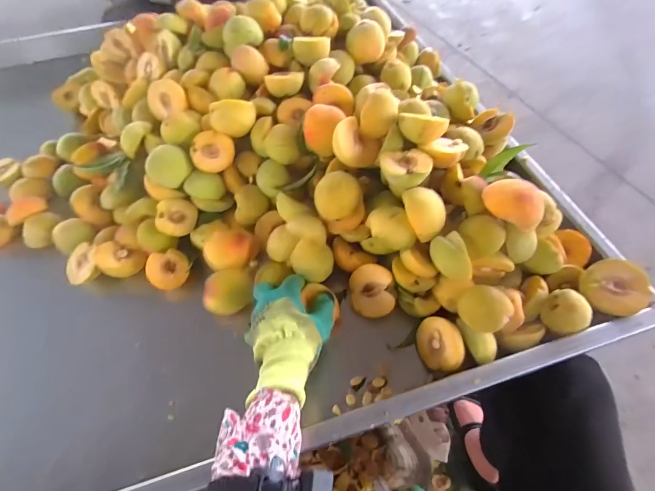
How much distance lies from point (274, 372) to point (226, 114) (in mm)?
358

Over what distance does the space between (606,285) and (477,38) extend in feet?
5.914

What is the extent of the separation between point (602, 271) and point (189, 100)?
657mm

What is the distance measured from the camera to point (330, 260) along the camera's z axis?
1.487 feet

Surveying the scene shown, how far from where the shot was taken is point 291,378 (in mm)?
334

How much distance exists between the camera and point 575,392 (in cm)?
40.3

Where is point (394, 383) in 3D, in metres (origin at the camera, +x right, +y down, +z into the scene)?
(0.085, 0.177, 0.415)

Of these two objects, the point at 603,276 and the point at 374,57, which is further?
the point at 374,57

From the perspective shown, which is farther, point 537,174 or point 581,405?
point 537,174

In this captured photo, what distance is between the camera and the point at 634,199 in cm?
100.4

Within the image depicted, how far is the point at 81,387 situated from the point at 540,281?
746mm

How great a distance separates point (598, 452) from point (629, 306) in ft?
0.578

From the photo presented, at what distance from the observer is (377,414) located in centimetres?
34.4

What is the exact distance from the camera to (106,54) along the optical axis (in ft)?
2.149

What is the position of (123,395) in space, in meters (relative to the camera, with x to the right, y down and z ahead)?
(-0.357, 0.262, 0.569)

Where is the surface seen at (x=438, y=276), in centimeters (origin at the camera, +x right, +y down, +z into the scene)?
(14.2, 4.0, 41.6)

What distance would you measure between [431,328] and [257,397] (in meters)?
0.228

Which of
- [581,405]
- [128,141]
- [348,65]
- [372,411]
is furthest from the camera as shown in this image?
[348,65]

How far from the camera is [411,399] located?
0.349 m

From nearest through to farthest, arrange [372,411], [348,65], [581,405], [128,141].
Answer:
[372,411], [581,405], [128,141], [348,65]

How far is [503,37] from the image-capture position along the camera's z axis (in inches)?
64.56

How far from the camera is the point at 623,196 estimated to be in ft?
3.334

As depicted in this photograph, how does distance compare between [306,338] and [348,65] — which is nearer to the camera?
[306,338]
